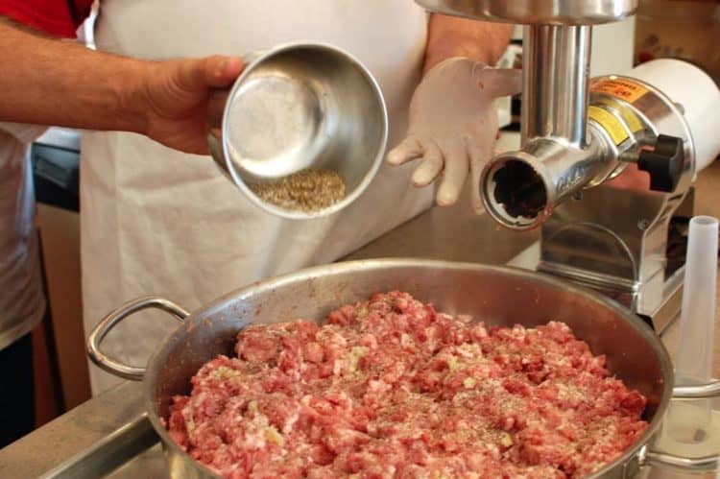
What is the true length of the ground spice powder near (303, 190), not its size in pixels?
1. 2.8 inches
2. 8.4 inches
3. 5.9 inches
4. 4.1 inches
1. 2.8 inches
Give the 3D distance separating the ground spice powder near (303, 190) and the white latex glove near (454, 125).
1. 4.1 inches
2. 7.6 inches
2. 7.6 inches
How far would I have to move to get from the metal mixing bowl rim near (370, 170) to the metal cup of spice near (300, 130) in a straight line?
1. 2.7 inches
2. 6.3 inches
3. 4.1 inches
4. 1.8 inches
1. 2.7 inches
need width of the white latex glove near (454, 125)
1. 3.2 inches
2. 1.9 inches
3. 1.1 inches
1. 3.2 inches
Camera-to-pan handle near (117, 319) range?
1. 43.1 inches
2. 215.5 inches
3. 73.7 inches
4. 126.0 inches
1. 43.1 inches
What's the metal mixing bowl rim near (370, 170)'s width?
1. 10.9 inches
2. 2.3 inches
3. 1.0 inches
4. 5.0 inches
4. 5.0 inches
